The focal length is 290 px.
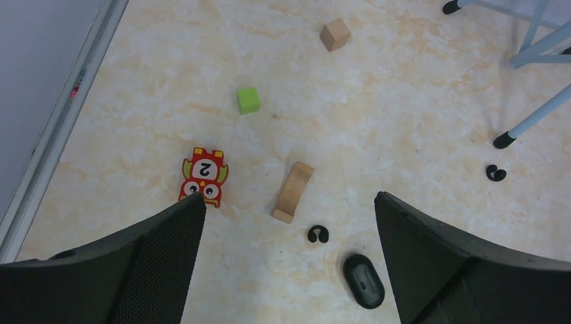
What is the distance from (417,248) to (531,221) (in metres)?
0.467

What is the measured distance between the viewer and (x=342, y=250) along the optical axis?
1.244 ft

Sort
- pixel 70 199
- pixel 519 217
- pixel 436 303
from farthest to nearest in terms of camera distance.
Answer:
pixel 519 217 > pixel 70 199 > pixel 436 303

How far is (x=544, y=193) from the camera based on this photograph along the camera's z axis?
444mm

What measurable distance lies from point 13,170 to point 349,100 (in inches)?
17.18

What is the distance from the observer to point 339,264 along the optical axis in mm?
374

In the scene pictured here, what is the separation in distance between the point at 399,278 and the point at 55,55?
0.468 m

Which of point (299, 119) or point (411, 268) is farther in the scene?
point (299, 119)

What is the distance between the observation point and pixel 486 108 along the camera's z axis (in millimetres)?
466

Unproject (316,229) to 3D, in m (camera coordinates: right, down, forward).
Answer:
(0.040, 0.088, 0.379)

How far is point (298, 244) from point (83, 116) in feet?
1.040

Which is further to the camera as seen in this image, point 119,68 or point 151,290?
point 119,68

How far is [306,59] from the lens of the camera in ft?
1.435

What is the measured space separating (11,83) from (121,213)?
19.0 centimetres

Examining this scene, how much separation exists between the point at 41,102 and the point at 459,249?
467 mm

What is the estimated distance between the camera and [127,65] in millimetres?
395

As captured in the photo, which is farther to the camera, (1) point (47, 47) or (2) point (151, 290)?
(1) point (47, 47)

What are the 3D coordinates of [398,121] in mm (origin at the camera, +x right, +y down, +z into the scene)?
(169, -60, 435)

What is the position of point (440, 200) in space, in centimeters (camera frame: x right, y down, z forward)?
(22.3, 5.6, 41.6)

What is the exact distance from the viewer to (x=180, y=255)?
0.376 feet

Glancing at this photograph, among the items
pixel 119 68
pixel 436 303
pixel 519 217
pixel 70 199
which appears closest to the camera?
pixel 436 303

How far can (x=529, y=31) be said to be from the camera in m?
0.459

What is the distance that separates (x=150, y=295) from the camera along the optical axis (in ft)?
0.300
